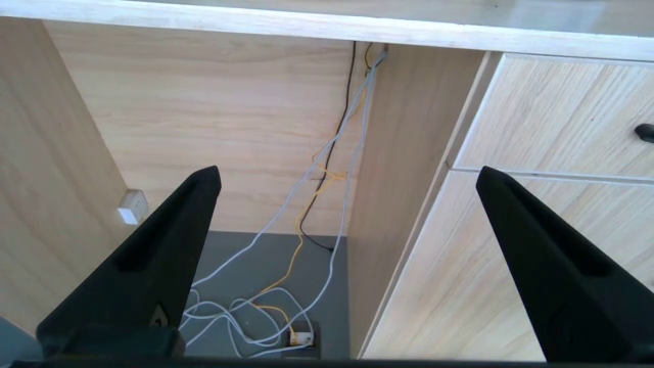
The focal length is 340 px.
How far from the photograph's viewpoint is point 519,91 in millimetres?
283

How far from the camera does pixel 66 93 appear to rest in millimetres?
818

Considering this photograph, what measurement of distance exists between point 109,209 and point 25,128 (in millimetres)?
328

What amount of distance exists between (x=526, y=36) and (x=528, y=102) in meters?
0.062

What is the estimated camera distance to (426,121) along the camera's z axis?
1.413ft

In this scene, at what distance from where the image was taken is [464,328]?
64.2cm

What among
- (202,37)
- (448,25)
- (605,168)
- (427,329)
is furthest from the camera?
(202,37)

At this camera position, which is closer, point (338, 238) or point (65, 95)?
point (65, 95)

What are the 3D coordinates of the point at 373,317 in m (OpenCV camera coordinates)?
(0.088, 0.242, 0.688)

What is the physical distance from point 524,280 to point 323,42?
29.17 inches

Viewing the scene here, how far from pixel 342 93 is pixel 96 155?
2.202 ft

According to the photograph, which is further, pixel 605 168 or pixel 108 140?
pixel 108 140

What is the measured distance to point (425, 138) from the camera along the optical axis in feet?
1.416

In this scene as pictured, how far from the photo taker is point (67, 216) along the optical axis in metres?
0.843

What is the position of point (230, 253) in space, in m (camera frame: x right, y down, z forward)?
(-0.331, 0.199, 1.182)

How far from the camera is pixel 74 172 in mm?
855

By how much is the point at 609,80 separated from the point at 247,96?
2.370ft

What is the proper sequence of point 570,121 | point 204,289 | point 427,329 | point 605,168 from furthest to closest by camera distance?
1. point 204,289
2. point 427,329
3. point 605,168
4. point 570,121

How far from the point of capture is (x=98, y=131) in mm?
930

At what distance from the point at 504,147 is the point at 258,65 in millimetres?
618

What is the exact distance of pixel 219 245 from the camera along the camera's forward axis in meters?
1.198

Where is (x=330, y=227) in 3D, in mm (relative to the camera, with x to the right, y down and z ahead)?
(8, 115, 1198)

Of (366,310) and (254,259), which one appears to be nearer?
(366,310)
